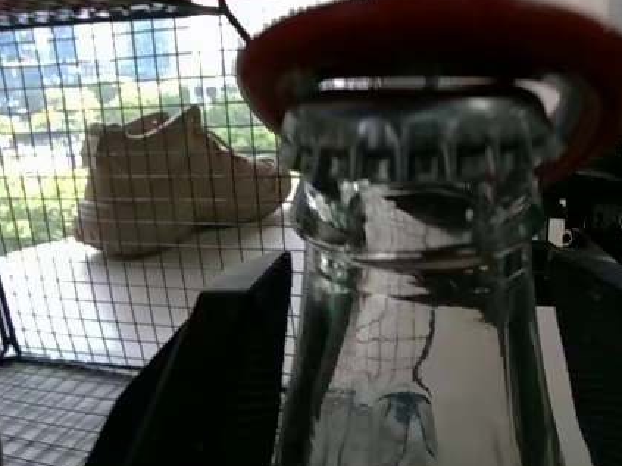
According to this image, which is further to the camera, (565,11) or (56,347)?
(56,347)

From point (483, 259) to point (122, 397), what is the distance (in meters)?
0.047

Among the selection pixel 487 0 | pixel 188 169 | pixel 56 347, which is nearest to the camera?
pixel 487 0

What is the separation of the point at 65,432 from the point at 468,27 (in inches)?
12.33

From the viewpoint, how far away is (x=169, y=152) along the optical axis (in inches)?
22.90

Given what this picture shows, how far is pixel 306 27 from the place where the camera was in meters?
0.065

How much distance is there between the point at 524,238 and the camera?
0.243 ft

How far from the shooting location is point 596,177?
0.475 ft

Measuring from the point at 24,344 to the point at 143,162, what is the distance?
217 millimetres

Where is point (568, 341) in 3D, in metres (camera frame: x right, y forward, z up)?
(0.050, 0.108, -0.021)

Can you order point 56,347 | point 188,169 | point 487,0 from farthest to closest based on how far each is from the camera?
point 188,169 → point 56,347 → point 487,0

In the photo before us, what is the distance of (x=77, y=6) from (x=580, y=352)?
0.249 meters

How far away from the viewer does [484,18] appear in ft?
0.191

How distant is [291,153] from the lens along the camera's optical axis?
0.078 meters

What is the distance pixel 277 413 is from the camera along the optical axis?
8.5 cm

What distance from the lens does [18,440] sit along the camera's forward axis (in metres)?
0.308

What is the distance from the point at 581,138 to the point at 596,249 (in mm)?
83

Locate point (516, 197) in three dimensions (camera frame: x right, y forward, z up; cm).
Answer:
(2.6, 7.3, 0.5)

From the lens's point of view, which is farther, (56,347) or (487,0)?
(56,347)

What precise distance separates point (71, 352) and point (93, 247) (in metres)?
0.217

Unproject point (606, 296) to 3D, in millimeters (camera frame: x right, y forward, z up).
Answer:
(41, 77, -9)

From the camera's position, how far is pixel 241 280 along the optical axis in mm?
86
